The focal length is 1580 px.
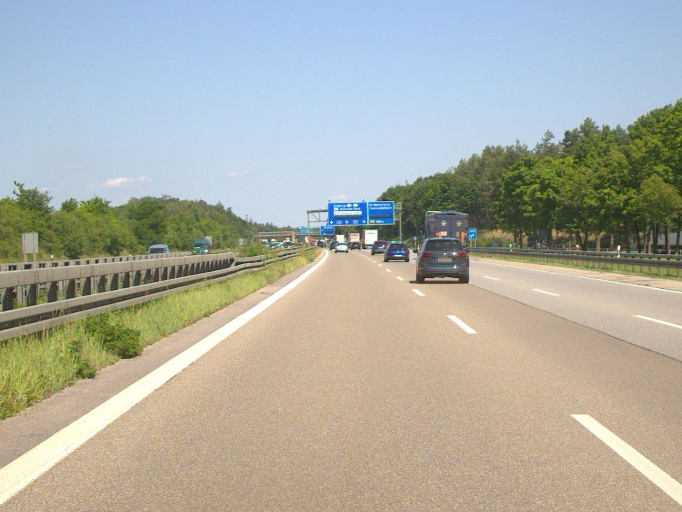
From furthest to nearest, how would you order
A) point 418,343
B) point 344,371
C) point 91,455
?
1. point 418,343
2. point 344,371
3. point 91,455

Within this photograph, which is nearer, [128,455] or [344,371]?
[128,455]

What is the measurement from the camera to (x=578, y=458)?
10650 mm

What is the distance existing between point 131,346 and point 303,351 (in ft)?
7.30

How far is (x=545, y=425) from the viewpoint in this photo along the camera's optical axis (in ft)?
40.9

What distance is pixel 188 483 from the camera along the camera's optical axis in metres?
9.50

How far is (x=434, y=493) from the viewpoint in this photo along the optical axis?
9204 mm

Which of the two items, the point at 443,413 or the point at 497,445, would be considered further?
the point at 443,413

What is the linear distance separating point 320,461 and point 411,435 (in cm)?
152

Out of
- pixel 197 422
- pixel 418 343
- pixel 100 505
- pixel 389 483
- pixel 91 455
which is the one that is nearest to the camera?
pixel 100 505

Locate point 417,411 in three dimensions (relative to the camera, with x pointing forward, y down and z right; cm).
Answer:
(1360, 133, 66)

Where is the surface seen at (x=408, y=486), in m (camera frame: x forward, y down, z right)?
(9.45, 1.37, 0.40)

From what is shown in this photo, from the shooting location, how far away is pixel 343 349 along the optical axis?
20.7 m

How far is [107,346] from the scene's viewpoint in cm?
1793

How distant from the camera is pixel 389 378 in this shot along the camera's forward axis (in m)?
16.8

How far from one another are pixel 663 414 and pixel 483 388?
2.52 metres

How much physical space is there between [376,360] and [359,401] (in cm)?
476

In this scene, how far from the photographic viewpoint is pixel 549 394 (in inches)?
593

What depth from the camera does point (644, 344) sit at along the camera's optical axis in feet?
71.8

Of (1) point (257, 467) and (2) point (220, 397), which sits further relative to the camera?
(2) point (220, 397)

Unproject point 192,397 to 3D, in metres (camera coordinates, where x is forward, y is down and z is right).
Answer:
(14.64, 1.30, -1.37)

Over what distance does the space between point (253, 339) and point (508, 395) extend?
27.2 ft

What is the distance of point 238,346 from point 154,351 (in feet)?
4.69
